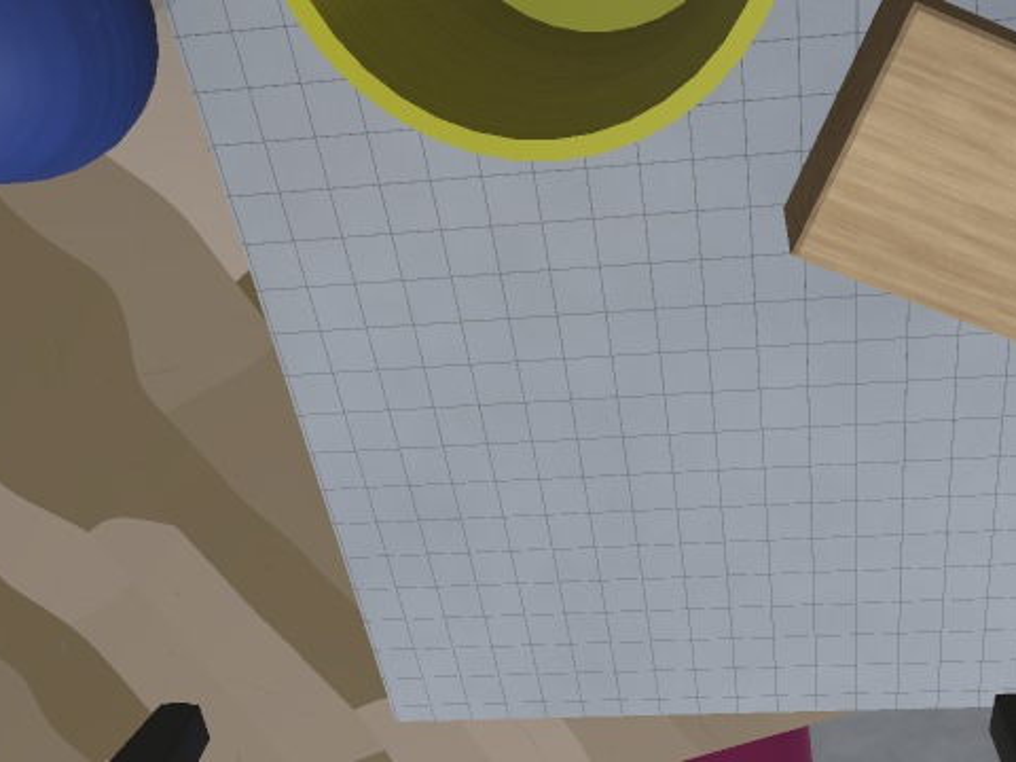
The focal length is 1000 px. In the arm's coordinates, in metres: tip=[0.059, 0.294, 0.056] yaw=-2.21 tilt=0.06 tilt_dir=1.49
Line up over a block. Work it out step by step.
Block: at (966, 166)
Where the gripper would land: (657, 258)
Offset right in the picture ≈ 0.059 m
Offset up in the picture ≈ 0.029 m
Picture right, in the arm's axes = (cos(yaw), sin(yaw)) = (cos(-2.21), sin(-2.21)) = (-0.597, -0.803)
Picture up, in the arm's axes = (-sin(yaw), cos(yaw)) = (0.803, -0.597)
Move = offset right * picture right + offset up * picture up = 0.059 * (-0.597, -0.803) + 0.029 * (0.803, -0.597) = (-0.012, -0.065) m
New position = tip + move = (0.059, 0.294) + (-0.012, -0.065) = (0.047, 0.229) m
Distance to move = sqrt((-0.012)^2 + (-0.065)^2) = 0.066 m
Lined up to begin with (within 0.02 m)? 0.066 >= 0.02, so no
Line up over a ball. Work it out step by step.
Ball: at (58, 83)
Where the gripper would land: (657, 258)
Offset right in the picture ≈ -0.098 m
Offset up in the picture ≈ 0.052 m
Picture right, in the arm's axes = (cos(yaw), sin(yaw)) = (cos(-2.21), sin(-2.21)) = (-0.597, -0.803)
Picture up, in the arm's axes = (-sin(yaw), cos(yaw)) = (0.803, -0.597)
Move = offset right * picture right + offset up * picture up = -0.098 * (-0.597, -0.803) + 0.052 * (0.803, -0.597) = (0.100, 0.048) m
New position = tip + move = (0.059, 0.294) + (0.100, 0.048) = (0.159, 0.342) m
Distance to move = sqrt(0.100^2 + 0.048^2) = 0.111 m
Lined up to begin with (within 0.02 m)? 0.111 >= 0.02, so no
